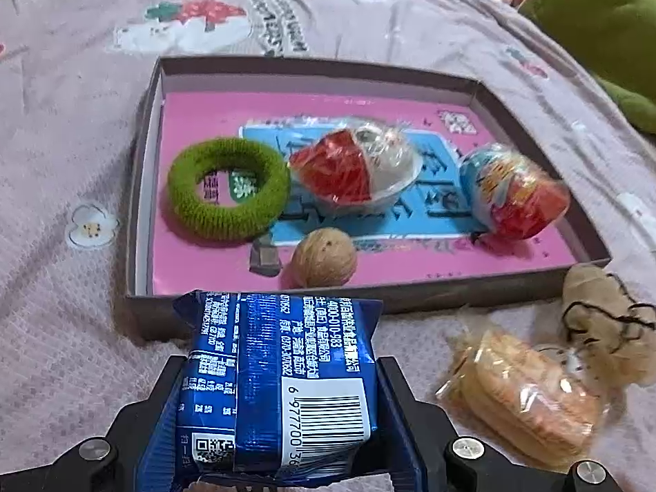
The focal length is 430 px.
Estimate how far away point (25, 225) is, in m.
0.214
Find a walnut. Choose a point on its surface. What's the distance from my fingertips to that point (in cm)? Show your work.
Where the fingertips would meet: pixel (285, 368), depth ≈ 13.1 cm
Walnut: pixel (324, 258), depth ≈ 20.4 cm
Ahead = object depth - fingertip depth = 20.4 - 13.1 = 7.3 cm
Right of the fingertips ≈ 1.9 cm
Down from the fingertips ≈ -3.4 cm
Distance = √(ahead² + right² + down²) = √(7.3² + 1.9² + (-3.4)²) = 8.3 cm
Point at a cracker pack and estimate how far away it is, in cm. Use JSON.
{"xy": [525, 398], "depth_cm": 16.2}
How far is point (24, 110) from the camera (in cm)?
28.9
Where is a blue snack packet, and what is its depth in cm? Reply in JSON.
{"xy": [276, 391], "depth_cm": 10.2}
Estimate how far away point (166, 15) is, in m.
0.418
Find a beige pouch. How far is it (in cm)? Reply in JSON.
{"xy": [618, 329], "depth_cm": 15.3}
